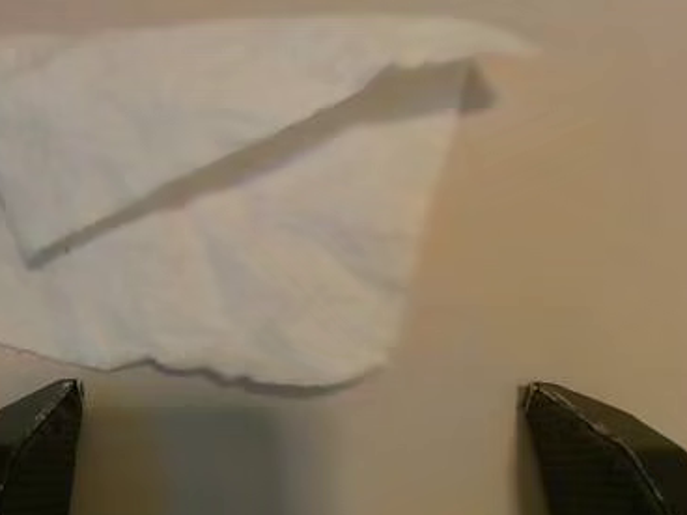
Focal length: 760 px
Prompt: Is it the case that point x=280, y=433 is closer to the camera than point x=488, y=107? Reply YES or NO.
Response: YES

Prompt: Please give distance of the tissue near x=180, y=224 from point x=280, y=433. Reply in plain English.
Response: Between the tissue near x=180, y=224 and point x=280, y=433, the distance is 3.7 cm.

Prompt: I need the actual distance from point x=488, y=107 to point x=195, y=497, not the on-screen one. Reply in plain English.
Response: The 3D distance between point x=488, y=107 and point x=195, y=497 comes to 8.2 cm.

Prompt: Estimate, in the real 3D scene, the distance from point x=260, y=413 to point x=165, y=476. Reply in plain English.
Response: The vector from point x=260, y=413 to point x=165, y=476 has a length of 1.7 cm.

Prompt: From the camera, how far is point x=165, y=476? Reply in plain English.
Response: The camera sees point x=165, y=476 at a depth of 10.5 cm.

